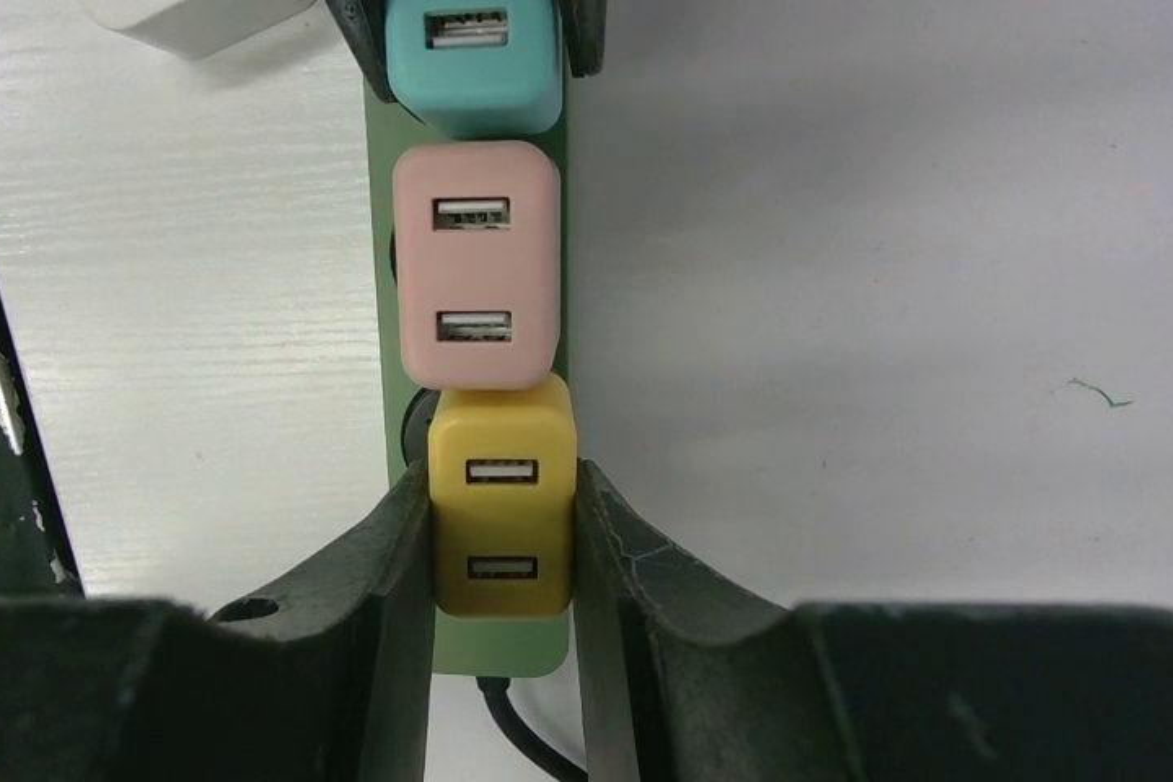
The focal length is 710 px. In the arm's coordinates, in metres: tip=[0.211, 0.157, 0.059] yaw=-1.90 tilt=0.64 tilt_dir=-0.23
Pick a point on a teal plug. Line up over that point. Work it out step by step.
Teal plug: pixel (473, 64)
Going straight down, the gripper lands at: (503, 472)
Offset right in the image ~ -0.002 m
Offset up in the image ~ 0.075 m
Image right, in the arm's axes = (cos(yaw), sin(yaw)) = (cos(-1.90), sin(-1.90)) = (-0.323, -0.946)
Image up, in the arm's axes = (-sin(yaw), cos(yaw)) = (0.946, -0.323)
Move = offset right * image right + offset up * image up = -0.002 * (-0.323, -0.946) + 0.075 * (0.946, -0.323) = (0.072, -0.022) m
Target = tip + move = (0.211, 0.157) + (0.072, -0.022) = (0.283, 0.135) m
Distance to move = sqrt(0.072**2 + (-0.022)**2) = 0.075 m
Lined up to begin with (within 0.02 m)? 0.075 >= 0.02, so no
